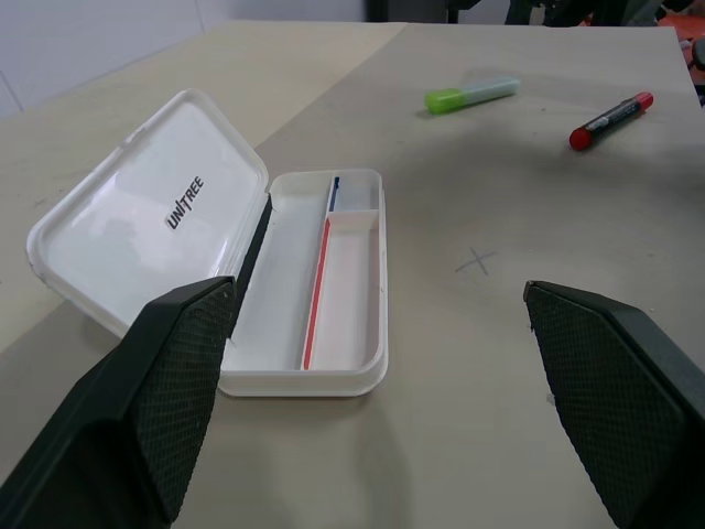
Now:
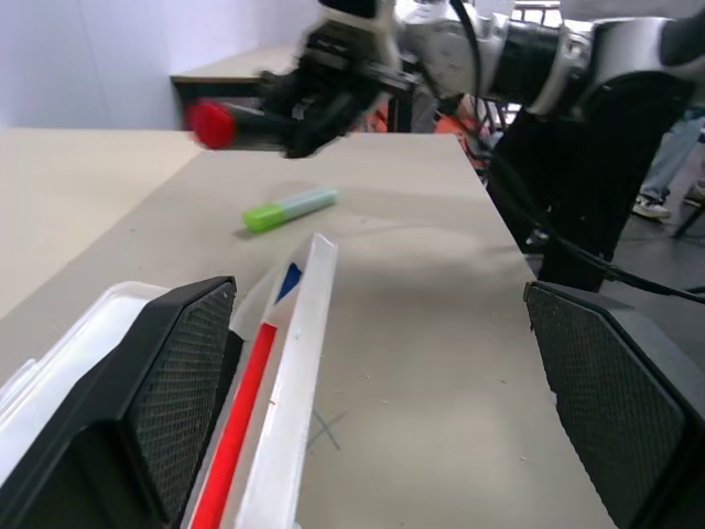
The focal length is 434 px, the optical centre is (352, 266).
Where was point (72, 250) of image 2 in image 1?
[278, 120]
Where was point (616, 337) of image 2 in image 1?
on the gripper
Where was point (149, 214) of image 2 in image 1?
[340, 94]
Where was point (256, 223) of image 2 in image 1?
[436, 105]
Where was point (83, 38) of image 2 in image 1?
out of view
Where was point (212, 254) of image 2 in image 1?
[393, 130]
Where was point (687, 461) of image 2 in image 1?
on the gripper
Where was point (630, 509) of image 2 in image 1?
on the gripper
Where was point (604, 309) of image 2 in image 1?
on the gripper
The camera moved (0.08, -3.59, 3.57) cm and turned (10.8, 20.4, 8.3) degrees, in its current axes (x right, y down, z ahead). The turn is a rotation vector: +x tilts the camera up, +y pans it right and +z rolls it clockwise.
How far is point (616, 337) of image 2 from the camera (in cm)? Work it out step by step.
In image 1: it moves with the camera, so can't triangulate
Depth ≈ 7.0 cm
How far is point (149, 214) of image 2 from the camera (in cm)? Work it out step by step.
In image 1: (340, 94)
Lens distortion: small
Corrected for the turn = (340, 94) rotated by (-10.8, -20.4, -8.3) degrees = (162, 188)
Parallax in y = 188 - 214 = -26 px
Pixels from centre = 188 - 266 = -78 px
Depth = (focal length · move down - pixels from centre · move ahead) / parallax = (434 · (-3.59) - (-78) · 3.57) / (-26) = (-1558.06 - (-278.46)) / (-26) = -1279.6 / (-26) = 49.2 cm
